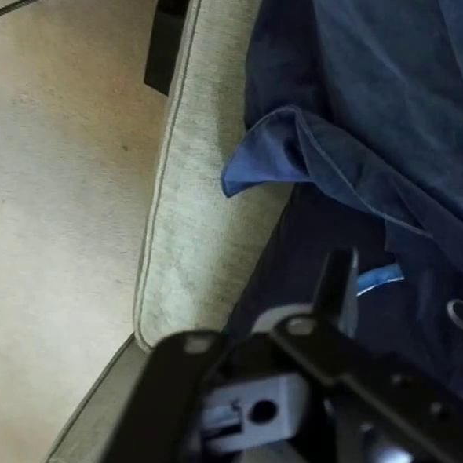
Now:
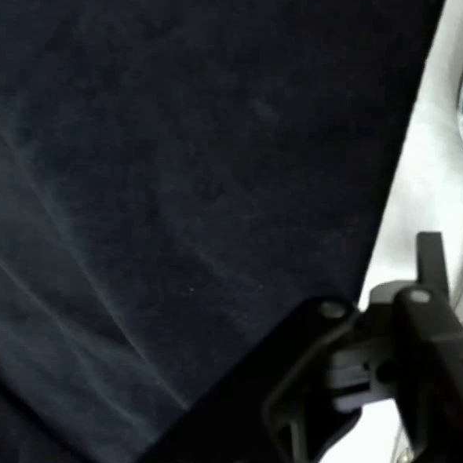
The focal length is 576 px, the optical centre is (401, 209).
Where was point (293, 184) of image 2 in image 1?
out of view
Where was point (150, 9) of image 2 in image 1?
out of view
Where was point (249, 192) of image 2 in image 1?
out of view
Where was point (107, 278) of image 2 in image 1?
[461, 52]
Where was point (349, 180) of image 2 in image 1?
out of view
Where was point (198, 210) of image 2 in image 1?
out of view
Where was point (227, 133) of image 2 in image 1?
out of view
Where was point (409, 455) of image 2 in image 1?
out of view
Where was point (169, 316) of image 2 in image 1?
out of view
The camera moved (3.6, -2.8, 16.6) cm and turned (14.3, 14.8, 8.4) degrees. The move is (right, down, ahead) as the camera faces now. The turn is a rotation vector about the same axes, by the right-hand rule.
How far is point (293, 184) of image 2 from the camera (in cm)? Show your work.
Match in image 1: out of view, so can't triangulate
Estimated depth ≈ 18.5 cm
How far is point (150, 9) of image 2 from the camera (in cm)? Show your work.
Match in image 1: out of view, so can't triangulate
Estimated depth ≈ 17.4 cm
